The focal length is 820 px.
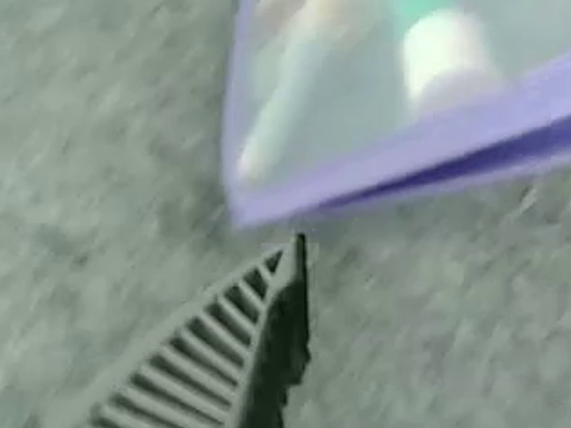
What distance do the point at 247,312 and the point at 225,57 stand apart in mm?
160

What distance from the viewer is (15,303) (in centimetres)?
26.3

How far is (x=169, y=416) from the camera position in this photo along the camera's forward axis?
0.315 ft

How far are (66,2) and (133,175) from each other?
0.191 feet

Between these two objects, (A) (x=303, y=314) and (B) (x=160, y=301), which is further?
(B) (x=160, y=301)

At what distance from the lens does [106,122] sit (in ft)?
0.862

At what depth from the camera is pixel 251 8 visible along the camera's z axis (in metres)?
0.253

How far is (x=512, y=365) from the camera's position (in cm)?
27.2

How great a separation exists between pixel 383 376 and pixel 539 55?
0.164 meters

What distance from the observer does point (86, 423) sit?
0.095m

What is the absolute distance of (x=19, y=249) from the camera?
0.263 meters

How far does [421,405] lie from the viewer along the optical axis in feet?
0.887

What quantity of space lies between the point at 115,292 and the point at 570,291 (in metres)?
0.146

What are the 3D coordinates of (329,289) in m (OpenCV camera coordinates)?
(0.014, 0.024, 0.268)

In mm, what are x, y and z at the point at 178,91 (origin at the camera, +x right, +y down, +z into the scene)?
(-34, -39, 263)

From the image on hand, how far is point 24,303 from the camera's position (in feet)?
0.863

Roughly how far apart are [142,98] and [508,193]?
0.122 m

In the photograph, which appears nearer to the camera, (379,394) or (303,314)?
(303,314)

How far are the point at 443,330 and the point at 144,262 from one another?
3.85 inches

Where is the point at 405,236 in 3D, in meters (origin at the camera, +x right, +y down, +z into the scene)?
(0.039, 0.007, 0.268)

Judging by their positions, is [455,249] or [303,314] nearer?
[303,314]
